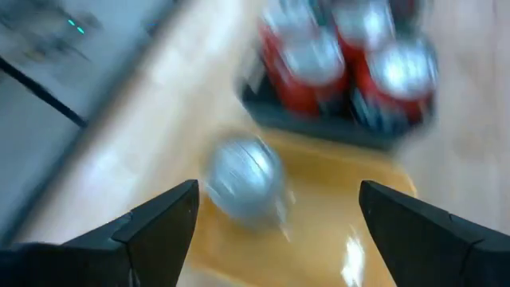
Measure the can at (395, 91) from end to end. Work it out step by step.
True size ~ 8.4 cm
Opposite edges: (395, 41), (395, 131)
Size in the image = 131 - 41 = 90 px
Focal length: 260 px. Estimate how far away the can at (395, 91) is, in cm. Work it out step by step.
Distance from the camera = focal length * true size / size in the image = 260 * 8.4 / 90 = 24.3 cm
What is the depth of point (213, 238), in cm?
29.5
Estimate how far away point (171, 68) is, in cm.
45.5
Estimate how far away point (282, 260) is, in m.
0.278
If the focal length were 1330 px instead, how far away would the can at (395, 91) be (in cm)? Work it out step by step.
Distance from the camera = focal length * true size / size in the image = 1330 * 8.4 / 90 = 124.1 cm
